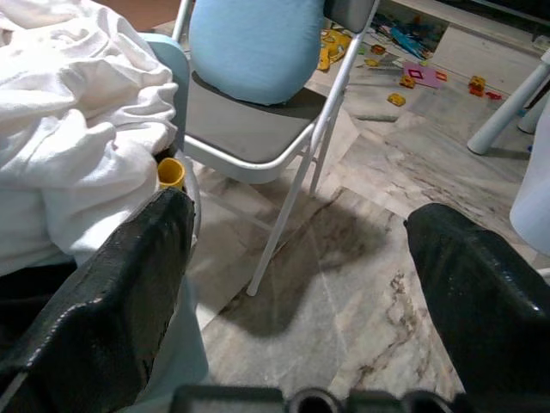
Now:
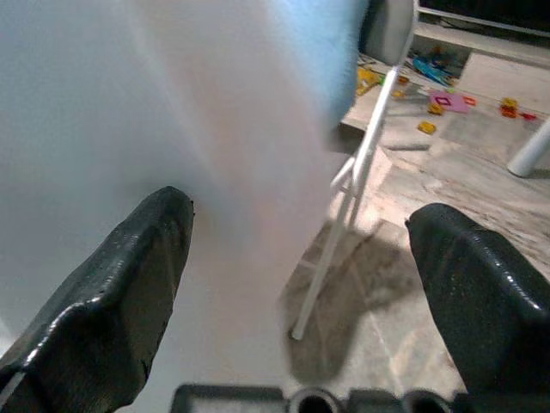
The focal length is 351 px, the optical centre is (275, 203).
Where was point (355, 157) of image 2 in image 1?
[315, 124]
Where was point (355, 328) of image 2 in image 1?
[306, 287]
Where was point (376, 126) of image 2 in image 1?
[336, 95]
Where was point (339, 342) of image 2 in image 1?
[291, 300]
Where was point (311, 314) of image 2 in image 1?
[266, 273]
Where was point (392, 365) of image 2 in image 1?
[337, 321]
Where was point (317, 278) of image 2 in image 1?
[272, 239]
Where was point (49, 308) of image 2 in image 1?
on the gripper
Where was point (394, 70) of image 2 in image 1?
[357, 38]
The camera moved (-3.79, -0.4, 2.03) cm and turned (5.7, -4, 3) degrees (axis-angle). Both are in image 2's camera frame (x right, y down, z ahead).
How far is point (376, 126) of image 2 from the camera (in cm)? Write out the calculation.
Same point in image 1: (336, 95)
Lens distortion: small
With the camera's turn undone = (336, 95) rotated by (-5.7, 4, -3) degrees = (355, 127)
Disparity in x = 355 - 376 = -21 px
Pixels from centre = 355 - 275 = 80 px
Depth = (focal length × move right - pixels from centre × move ahead) / disparity = (351 × (-3.79) - 80 × 2.03) / (-21) = (-1330.29 - 162.4) / (-21) = -1492.69 / (-21) = 71.1 cm
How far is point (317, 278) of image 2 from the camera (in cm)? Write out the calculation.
Same point in image 1: (272, 239)
Lens distortion: small
With the camera's turn undone = (272, 239) rotated by (-5.7, 4, -3) degrees = (300, 274)
Disparity in x = 300 - 317 = -17 px
Pixels from centre = 300 - 275 = 25 px
Depth = (focal length × move right - pixels from centre × move ahead) / disparity = (351 × (-3.79) - 25 × 2.03) / (-17) = (-1330.29 - 50.75) / (-17) = -1381.04 / (-17) = 81.2 cm
